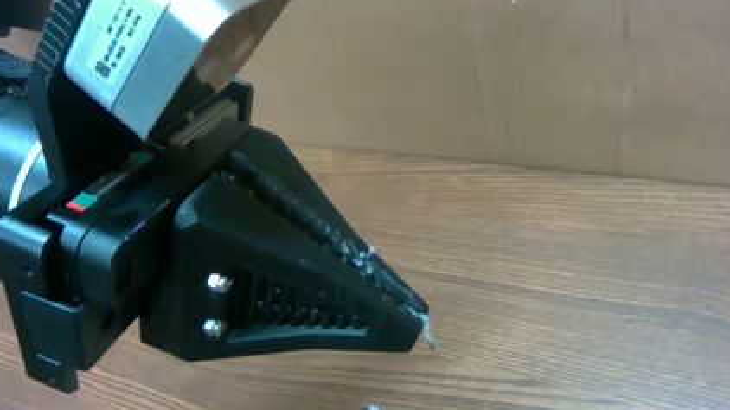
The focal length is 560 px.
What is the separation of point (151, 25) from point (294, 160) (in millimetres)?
69

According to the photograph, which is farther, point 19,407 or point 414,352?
point 19,407

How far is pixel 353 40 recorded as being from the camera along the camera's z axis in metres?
0.63

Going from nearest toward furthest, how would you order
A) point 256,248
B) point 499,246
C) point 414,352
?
point 256,248 < point 414,352 < point 499,246

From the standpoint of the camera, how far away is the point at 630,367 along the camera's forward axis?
48.3 cm

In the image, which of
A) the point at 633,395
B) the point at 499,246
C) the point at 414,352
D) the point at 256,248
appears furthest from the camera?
the point at 499,246

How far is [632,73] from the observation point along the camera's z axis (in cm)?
51.1

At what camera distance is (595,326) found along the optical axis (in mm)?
518

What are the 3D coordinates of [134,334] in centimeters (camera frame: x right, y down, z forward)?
(-28.3, 16.1, 70.7)

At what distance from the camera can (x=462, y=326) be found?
0.57m

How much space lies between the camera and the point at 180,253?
154 millimetres

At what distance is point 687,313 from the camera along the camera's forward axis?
0.49 meters

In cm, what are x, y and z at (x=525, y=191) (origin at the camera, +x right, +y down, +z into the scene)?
(18.8, -1.6, 64.5)

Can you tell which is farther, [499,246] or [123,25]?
[499,246]

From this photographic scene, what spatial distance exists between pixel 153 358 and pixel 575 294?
487 mm

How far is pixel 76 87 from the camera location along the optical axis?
5.63 inches

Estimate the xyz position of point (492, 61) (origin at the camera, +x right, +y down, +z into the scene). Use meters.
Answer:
(0.130, -0.146, 0.570)

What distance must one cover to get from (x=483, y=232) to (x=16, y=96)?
0.52 m

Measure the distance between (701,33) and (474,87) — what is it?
22.3cm

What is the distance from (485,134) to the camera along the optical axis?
0.66 meters

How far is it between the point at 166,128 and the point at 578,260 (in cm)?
50.1

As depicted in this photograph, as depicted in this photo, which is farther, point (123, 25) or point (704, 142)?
point (704, 142)

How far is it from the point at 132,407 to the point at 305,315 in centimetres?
56.1
